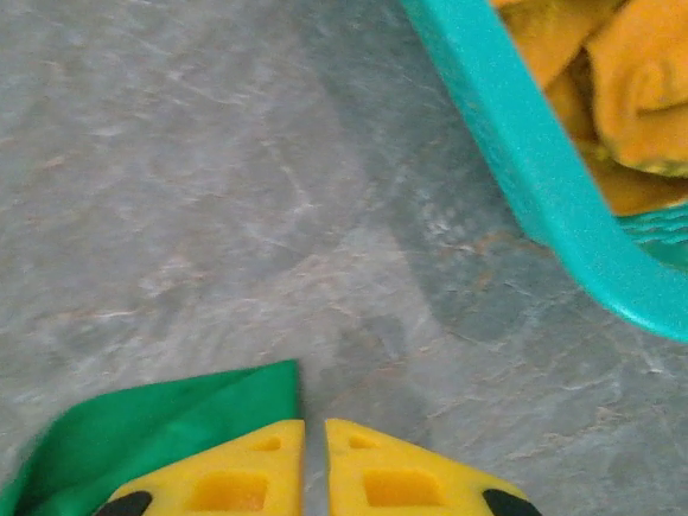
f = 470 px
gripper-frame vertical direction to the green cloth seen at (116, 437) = down
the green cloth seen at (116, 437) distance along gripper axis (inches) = 3.3
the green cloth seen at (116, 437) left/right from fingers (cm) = left by 8.8
